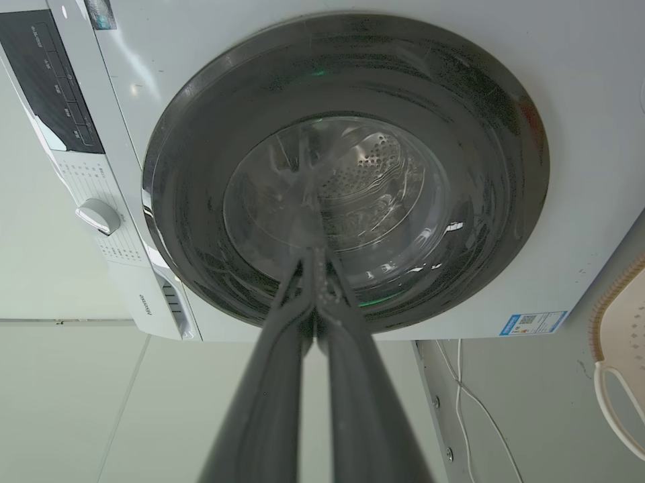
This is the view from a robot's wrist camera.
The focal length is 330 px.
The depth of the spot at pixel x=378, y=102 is 326 millimetres.
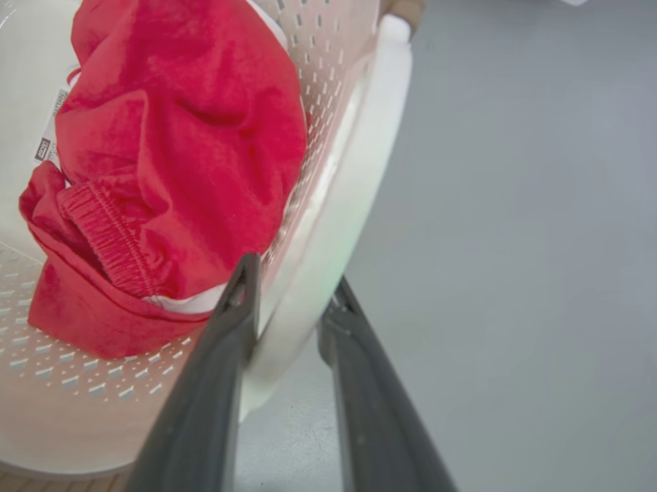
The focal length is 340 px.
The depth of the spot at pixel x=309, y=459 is 328 millimetres.
